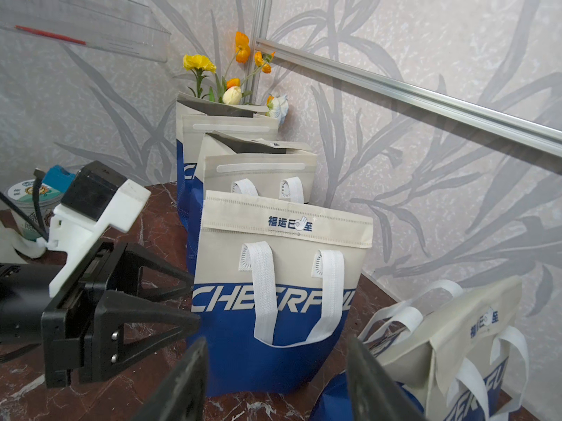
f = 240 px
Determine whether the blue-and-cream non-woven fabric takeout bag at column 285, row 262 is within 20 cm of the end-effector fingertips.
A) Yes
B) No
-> A
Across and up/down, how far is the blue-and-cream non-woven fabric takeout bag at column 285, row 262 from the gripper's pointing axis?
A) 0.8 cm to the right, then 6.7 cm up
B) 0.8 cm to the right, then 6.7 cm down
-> B
